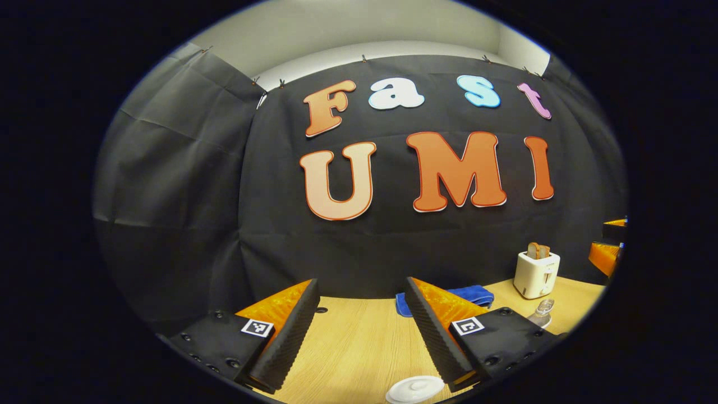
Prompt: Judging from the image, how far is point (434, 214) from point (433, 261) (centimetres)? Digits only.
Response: 19.6

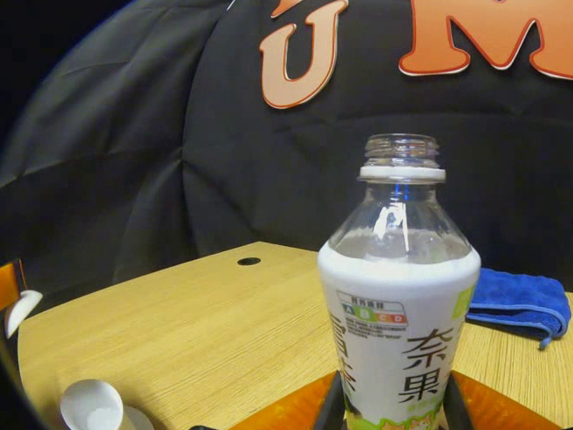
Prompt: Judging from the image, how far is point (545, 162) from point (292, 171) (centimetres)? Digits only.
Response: 50.0

